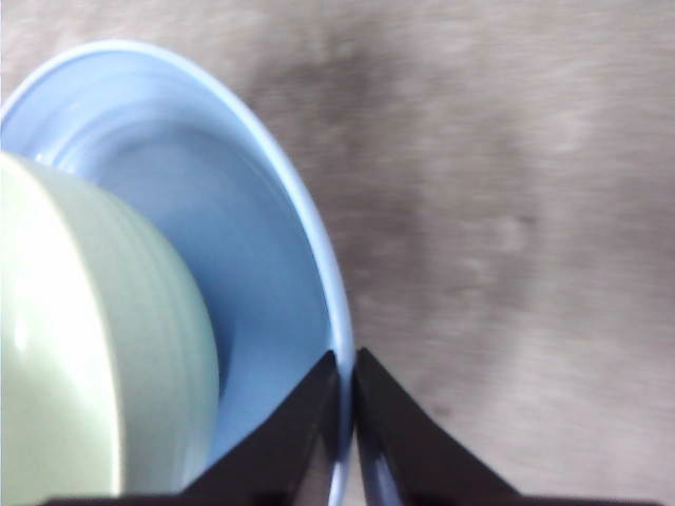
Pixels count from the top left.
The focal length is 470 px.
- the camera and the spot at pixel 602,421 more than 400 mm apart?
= no
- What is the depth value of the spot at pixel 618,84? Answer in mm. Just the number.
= 172
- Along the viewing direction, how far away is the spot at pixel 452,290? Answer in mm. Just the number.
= 192
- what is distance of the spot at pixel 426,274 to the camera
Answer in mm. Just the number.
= 198
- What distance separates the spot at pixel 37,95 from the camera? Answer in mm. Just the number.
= 157
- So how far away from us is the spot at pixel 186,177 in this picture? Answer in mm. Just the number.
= 155
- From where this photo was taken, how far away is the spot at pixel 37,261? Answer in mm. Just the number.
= 165
